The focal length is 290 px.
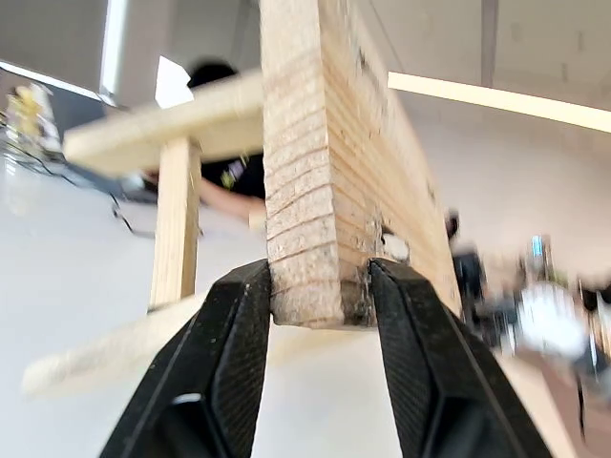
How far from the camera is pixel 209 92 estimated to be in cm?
15.9

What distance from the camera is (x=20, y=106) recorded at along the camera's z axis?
31.19 inches

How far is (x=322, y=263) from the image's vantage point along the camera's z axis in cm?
9.0

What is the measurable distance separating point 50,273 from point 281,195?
426 millimetres

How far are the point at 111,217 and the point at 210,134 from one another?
1.978 ft

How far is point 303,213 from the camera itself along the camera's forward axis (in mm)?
98

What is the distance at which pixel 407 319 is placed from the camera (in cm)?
6.5

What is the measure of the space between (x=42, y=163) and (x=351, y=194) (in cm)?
106.8

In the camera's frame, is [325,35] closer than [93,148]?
Yes

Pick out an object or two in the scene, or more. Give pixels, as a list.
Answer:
- leg [176, 223]

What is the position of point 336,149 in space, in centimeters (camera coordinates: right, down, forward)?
(0.7, -3.5, 10.3)

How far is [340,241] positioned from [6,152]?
114.7 cm

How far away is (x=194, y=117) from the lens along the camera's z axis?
162 mm

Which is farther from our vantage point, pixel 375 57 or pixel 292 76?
pixel 375 57

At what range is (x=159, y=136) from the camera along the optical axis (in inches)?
6.87

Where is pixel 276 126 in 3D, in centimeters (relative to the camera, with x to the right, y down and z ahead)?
(-1.5, -4.8, 11.3)

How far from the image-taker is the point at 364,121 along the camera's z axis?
13.7 centimetres

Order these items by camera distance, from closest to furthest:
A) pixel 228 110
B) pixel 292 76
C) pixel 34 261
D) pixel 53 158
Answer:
pixel 292 76 → pixel 228 110 → pixel 34 261 → pixel 53 158
